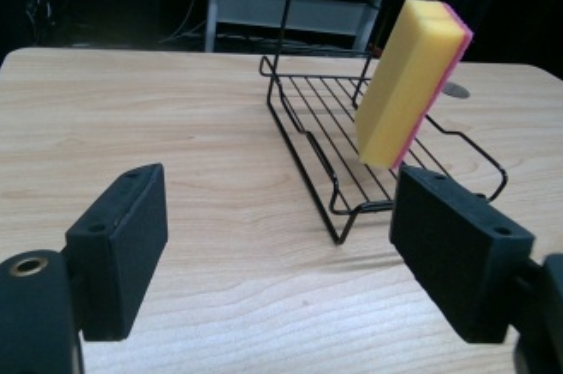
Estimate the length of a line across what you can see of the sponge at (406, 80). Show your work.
True size: about 12.3 cm
Endpoints: (366, 162), (446, 3)
Size in pixels = sqrt((446 - 366)^2 + (162 - 3)^2) = 178 px
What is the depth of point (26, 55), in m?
0.40
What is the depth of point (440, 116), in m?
0.44
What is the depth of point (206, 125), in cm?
35.5
